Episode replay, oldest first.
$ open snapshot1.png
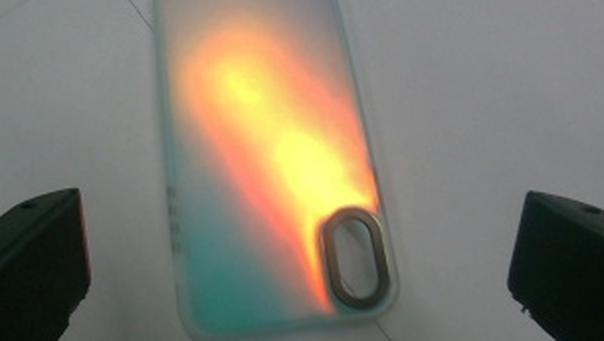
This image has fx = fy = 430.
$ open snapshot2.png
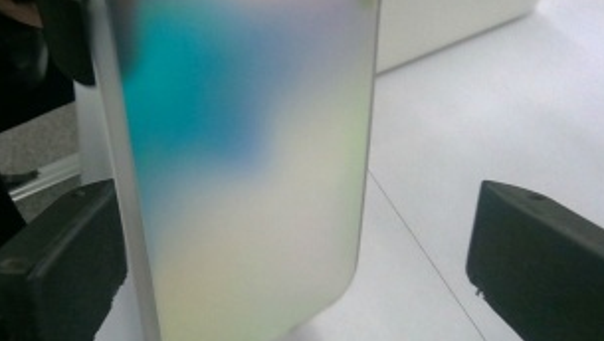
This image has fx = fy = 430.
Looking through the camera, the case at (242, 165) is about 0.11m away.
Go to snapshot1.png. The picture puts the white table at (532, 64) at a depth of 0.18m.
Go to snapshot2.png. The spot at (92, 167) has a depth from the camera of 0.34m.
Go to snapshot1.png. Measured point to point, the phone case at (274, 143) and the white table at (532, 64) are 0.11m apart.
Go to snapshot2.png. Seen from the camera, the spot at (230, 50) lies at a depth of 0.10m.
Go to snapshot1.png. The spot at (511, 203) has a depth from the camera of 0.16m.
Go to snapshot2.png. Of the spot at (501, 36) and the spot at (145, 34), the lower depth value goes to the spot at (145, 34).
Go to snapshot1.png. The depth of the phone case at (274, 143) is 0.16m.
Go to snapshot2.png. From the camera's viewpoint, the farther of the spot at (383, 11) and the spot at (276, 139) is the spot at (383, 11).
